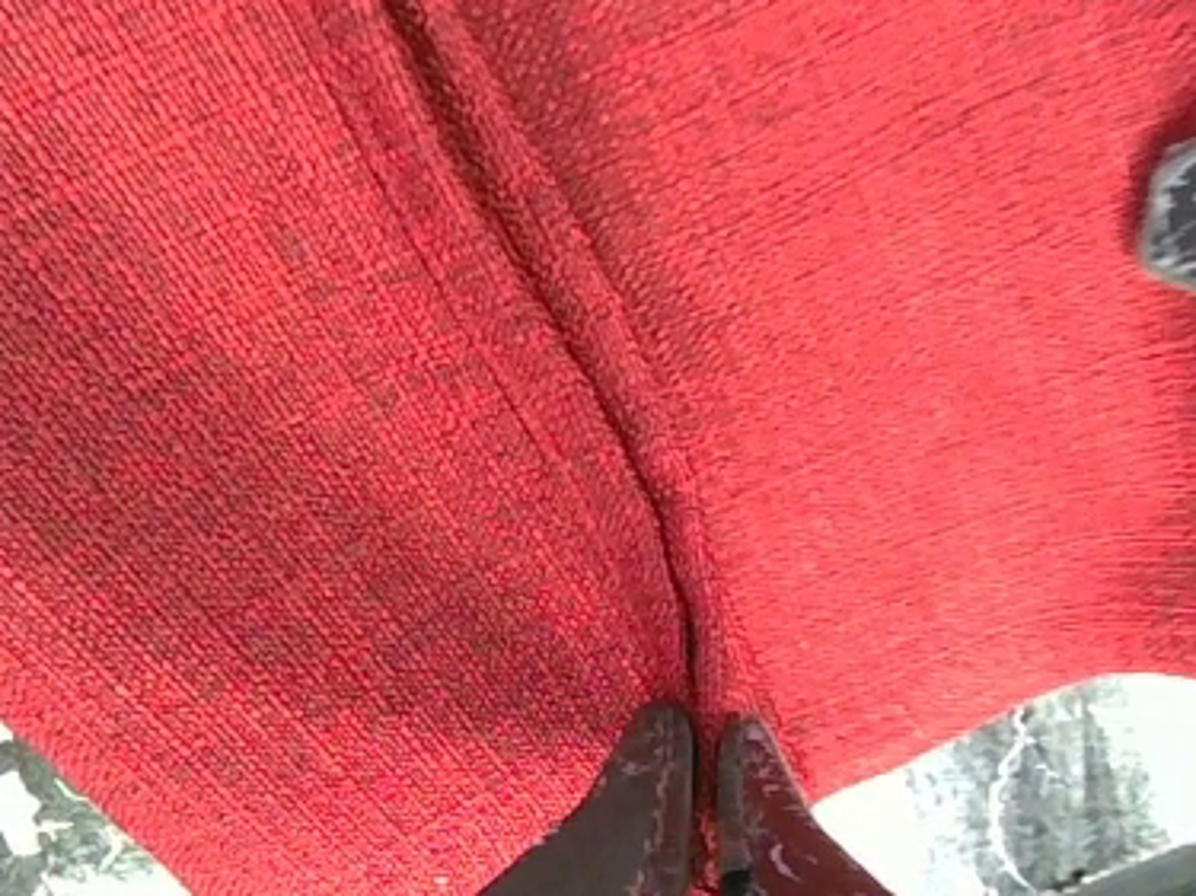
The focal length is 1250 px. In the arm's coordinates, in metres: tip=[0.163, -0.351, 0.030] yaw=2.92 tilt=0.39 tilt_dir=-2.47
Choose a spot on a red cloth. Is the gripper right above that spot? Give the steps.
Red cloth: pixel (377, 298)
Where the gripper would land: (701, 706)
Gap right in the image ~ -0.032 m
Gap up in the image ~ 0.054 m
Image right, in the arm's axes = (cos(yaw), sin(yaw)) = (cos(2.92), sin(2.92)) = (-0.976, 0.220)
Image up, in the arm's axes = (-sin(yaw), cos(yaw)) = (-0.220, -0.976)
Move = gap right * image right + gap up * image up = -0.032 * (-0.976, 0.220) + 0.054 * (-0.220, -0.976) = (0.019, -0.060) m
Target = tip + move = (0.163, -0.351) + (0.019, -0.060) = (0.182, -0.411) m
Length of the move = sqrt(0.019**2 + (-0.060)**2) = 0.063 m
Lined up (within 0.02 m)? 0.063 >= 0.02, so no
